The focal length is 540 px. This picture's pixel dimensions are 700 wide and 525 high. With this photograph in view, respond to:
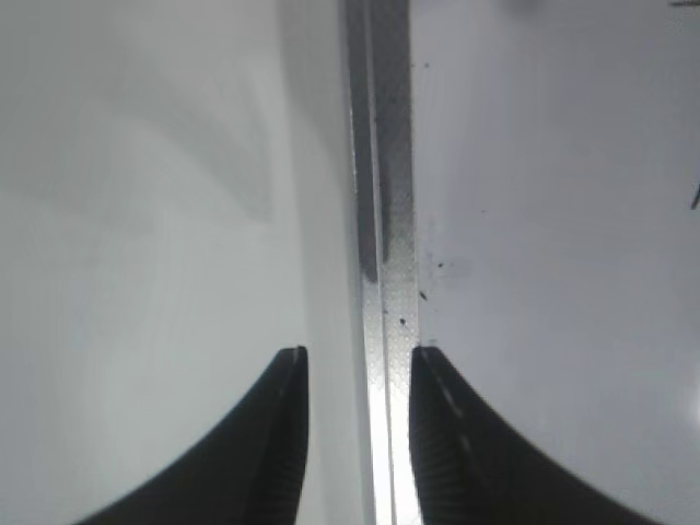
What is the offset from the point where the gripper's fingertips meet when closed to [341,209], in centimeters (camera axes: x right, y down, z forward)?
(-0.5, -4.7, 5.8)

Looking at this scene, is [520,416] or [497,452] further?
[520,416]

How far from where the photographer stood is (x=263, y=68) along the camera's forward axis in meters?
0.163

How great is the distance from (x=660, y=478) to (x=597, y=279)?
9.6cm

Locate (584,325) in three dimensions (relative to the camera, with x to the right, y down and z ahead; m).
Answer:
(0.085, 0.029, 0.196)

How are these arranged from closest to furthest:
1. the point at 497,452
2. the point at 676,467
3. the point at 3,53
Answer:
the point at 497,452
the point at 3,53
the point at 676,467

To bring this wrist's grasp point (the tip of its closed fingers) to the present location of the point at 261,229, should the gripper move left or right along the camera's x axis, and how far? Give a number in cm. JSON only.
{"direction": "left", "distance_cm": 3.2}

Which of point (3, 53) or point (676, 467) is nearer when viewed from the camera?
point (3, 53)

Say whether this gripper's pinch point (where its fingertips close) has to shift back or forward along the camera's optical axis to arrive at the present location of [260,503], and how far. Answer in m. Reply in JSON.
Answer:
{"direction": "back", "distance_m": 0.055}

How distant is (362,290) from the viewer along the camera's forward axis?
0.610 feet

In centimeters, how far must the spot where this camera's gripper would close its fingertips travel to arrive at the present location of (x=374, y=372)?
7.7

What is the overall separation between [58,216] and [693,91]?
207 millimetres

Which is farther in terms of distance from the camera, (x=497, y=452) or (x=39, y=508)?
(x=39, y=508)

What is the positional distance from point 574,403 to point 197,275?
0.484ft

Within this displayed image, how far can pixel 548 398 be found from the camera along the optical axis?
205 mm

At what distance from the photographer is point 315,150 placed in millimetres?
171

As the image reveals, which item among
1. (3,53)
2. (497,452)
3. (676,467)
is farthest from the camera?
(676,467)

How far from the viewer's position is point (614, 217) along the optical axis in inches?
7.25

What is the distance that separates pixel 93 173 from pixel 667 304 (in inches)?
7.93

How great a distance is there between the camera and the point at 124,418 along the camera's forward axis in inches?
7.78

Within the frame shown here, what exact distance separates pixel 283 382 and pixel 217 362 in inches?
4.02

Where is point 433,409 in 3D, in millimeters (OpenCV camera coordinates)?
(14, 29, 94)

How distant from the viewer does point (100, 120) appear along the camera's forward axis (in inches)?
6.50

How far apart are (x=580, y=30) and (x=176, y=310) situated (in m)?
0.158

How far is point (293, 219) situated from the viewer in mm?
176

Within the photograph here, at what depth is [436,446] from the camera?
0.303ft

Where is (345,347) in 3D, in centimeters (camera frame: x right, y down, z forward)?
(-0.2, 3.7, 19.2)
